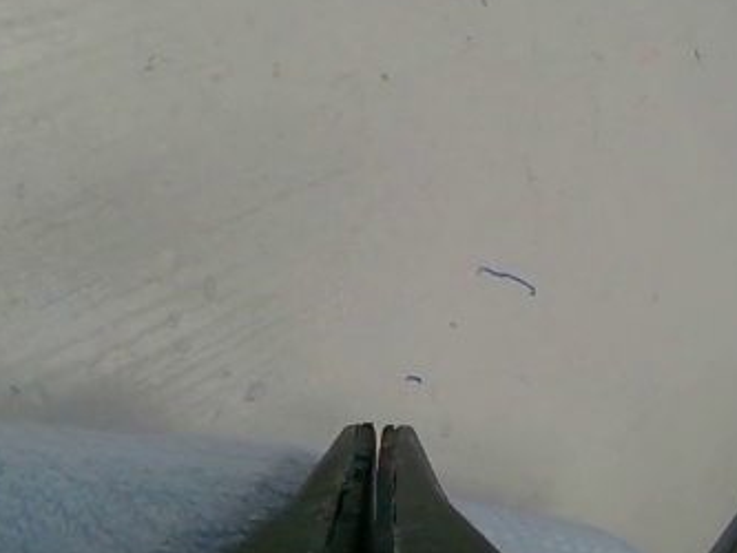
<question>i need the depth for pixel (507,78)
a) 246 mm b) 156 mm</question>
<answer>a</answer>
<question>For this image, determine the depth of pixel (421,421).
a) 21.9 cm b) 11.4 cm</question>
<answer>a</answer>
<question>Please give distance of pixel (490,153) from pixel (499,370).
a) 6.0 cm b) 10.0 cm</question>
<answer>a</answer>
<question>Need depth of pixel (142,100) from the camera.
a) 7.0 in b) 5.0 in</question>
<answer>a</answer>
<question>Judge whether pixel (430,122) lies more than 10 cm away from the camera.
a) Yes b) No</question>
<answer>a</answer>
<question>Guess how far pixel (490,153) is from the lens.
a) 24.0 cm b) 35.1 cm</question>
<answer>a</answer>
